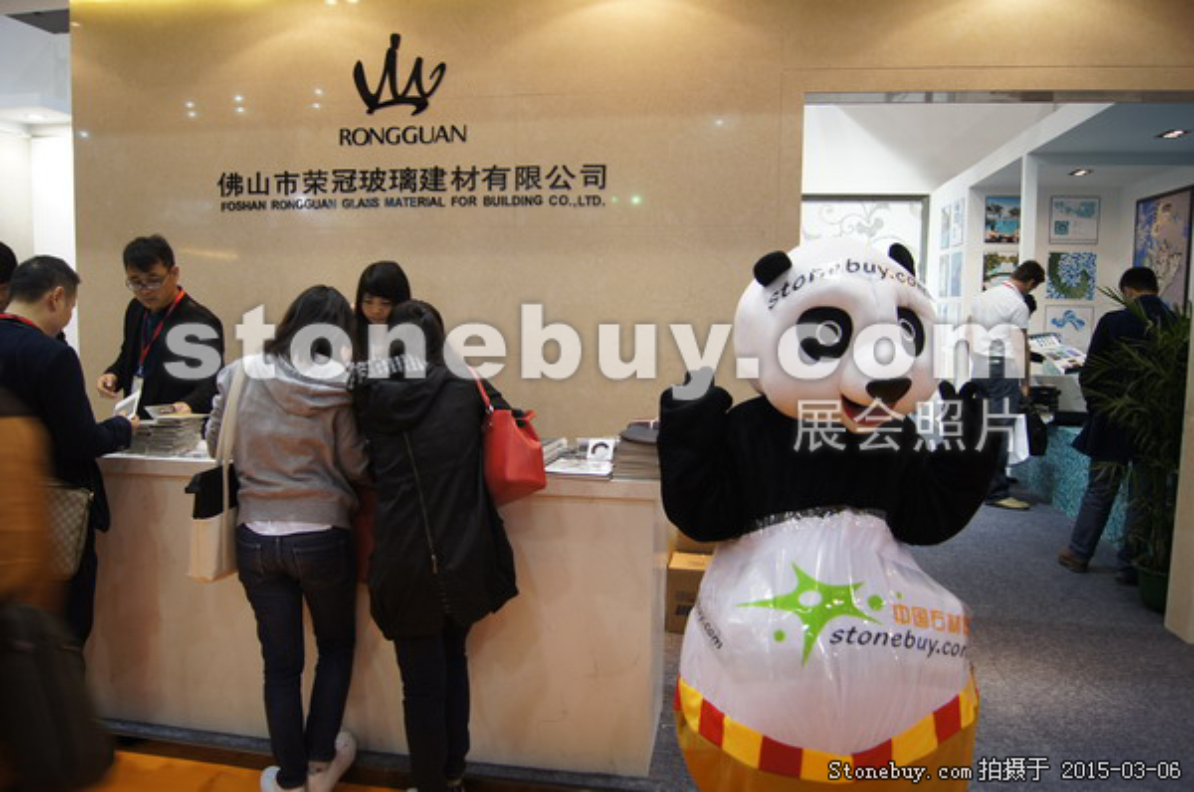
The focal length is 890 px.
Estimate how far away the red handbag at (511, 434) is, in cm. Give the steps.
Endpoints: (485, 381), (496, 504)
Real size ~ 35.1 cm
Size in pixels = sqrt((496 - 485)**2 + (504 - 381)**2) = 123 px
Depth = focal length * real size / size in pixels = 890 * 35.1 / 123 = 254.0 cm
